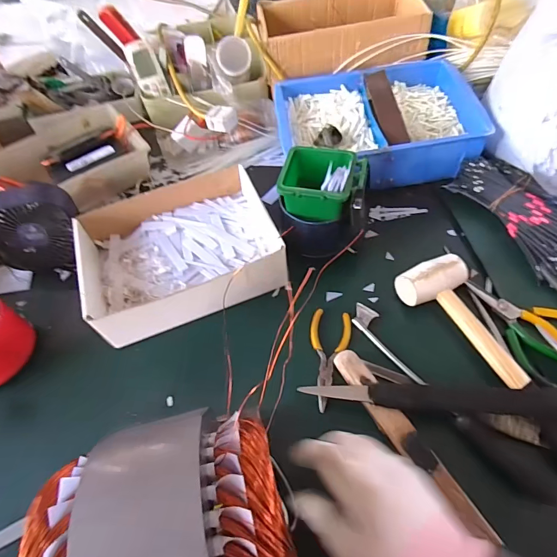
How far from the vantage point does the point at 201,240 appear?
522mm

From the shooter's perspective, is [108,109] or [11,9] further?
[11,9]

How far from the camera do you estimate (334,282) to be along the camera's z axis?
1.682 feet

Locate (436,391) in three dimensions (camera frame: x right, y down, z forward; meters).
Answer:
(0.168, 0.120, 0.410)

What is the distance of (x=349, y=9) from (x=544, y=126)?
433 millimetres

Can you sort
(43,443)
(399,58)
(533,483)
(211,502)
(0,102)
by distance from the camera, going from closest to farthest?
1. (211,502)
2. (533,483)
3. (43,443)
4. (399,58)
5. (0,102)

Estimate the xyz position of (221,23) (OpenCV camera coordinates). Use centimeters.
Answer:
(-11.0, -48.6, 73.5)

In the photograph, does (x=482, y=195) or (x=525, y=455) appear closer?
(x=525, y=455)

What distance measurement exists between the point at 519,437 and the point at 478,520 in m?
0.10

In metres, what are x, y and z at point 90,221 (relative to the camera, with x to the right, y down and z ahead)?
(-0.255, -0.077, 0.523)

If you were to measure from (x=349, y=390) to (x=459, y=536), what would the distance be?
0.17 m

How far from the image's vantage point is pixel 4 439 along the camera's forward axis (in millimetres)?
449

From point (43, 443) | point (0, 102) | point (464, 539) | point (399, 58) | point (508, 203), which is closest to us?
point (464, 539)

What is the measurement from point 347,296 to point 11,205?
447 millimetres

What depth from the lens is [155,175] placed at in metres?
0.67

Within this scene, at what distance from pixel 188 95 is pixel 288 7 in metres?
0.24

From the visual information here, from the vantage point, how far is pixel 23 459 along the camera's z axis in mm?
449

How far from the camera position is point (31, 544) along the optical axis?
22.0 centimetres

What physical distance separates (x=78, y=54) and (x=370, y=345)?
83.2 cm

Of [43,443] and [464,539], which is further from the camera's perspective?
[43,443]

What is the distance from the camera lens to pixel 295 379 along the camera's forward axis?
1.398 feet

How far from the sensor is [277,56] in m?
0.63

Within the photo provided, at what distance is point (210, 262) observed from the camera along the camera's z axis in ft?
1.65
